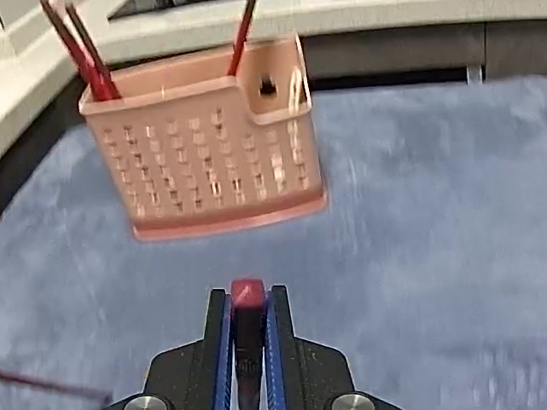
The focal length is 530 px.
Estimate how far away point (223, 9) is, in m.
0.84
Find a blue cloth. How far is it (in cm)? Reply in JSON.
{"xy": [500, 274], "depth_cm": 37.3}
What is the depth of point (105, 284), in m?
0.46
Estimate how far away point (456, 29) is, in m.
0.75
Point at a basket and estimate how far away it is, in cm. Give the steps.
Pixel: (206, 152)
Edges: (105, 161), (311, 124)
Size in the image = sqrt((311 - 105)^2 + (161 - 124)^2) = 209 px
Physical size ≈ 18.1 cm
Depth = focal length * physical size / size in the image = 530 * 18.1 / 209 = 45.9 cm
